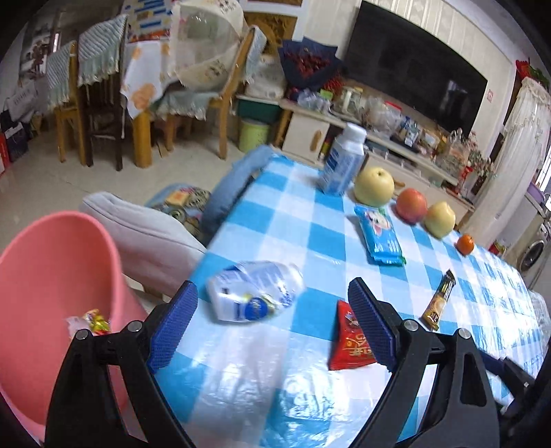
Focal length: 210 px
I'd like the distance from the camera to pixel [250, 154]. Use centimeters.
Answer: 39.1 cm
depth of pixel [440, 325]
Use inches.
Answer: 8.0 in
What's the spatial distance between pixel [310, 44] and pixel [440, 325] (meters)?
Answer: 1.636 m
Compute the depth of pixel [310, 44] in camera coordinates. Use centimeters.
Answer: 105.4 cm
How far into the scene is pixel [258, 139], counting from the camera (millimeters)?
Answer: 1403 mm
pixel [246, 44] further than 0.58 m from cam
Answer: Yes
